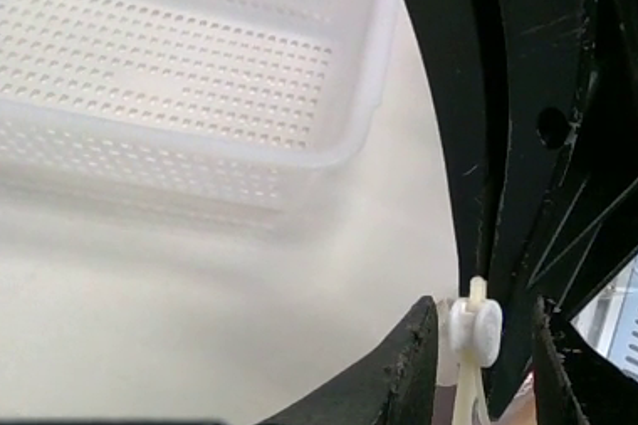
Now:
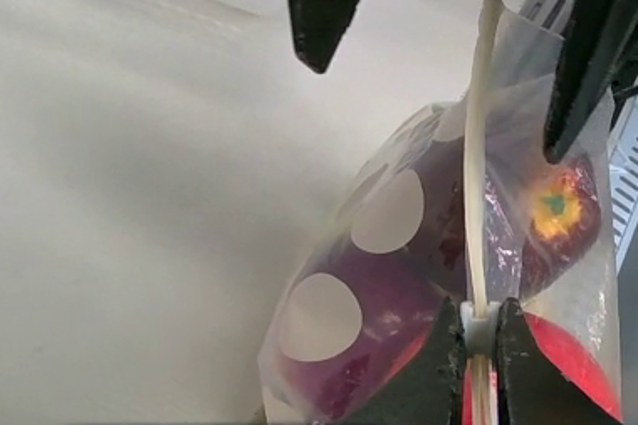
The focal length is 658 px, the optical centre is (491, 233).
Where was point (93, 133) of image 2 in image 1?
[152, 344]
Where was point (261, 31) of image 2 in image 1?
[290, 224]
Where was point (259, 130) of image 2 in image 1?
[296, 314]
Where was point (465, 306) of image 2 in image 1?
moved
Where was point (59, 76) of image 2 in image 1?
[121, 297]
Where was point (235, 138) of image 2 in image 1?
[275, 326]
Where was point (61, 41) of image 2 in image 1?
[122, 266]
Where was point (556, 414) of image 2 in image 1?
on the gripper
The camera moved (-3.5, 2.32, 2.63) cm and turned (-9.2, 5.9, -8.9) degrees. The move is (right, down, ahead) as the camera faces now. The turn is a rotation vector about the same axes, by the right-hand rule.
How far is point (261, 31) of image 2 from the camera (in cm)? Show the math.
Match in image 1: (290, 224)
Lens distortion: small
With the camera's turn undone = (290, 224) rotated by (9.2, -5.9, 8.9) degrees = (221, 77)
Shift in y = 77 - 31 = 46 px
Pixels from centre = 77 - 233 = -156 px
Depth = (focal length · move down - pixels from centre · move ahead) / shift = (658 · 2.32 - (-156) · 2.63) / 46 = (1526.56 - (-410.28)) / 46 = 1936.84 / 46 = 42.1 cm
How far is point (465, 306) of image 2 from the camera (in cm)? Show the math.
Match in image 1: it moved, so can't triangulate
Depth by eye ≈ 13.8 cm
